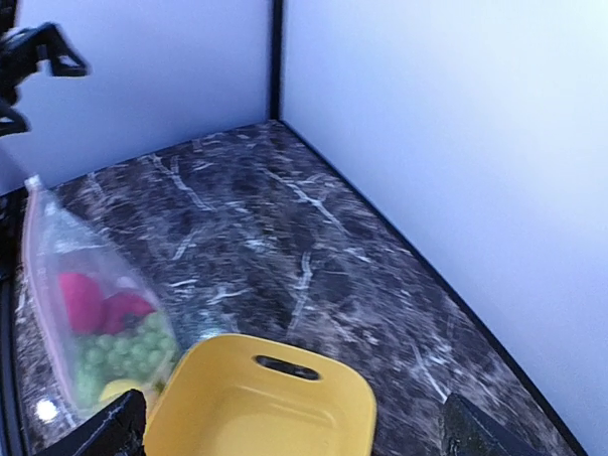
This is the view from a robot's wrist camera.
For alignment with the basket at x=283, y=404, would you move the gripper left or right? Use a full sentence.
Answer:
For alignment with the basket at x=283, y=404, the direction of travel is left.
How far forward along the tool axis does the basket at x=283, y=404 sit relative to the gripper's fingertips, in inches? Use a full sentence.
Answer:
The forward offset of the basket at x=283, y=404 from the gripper's fingertips along the tool axis is 8.8 in.
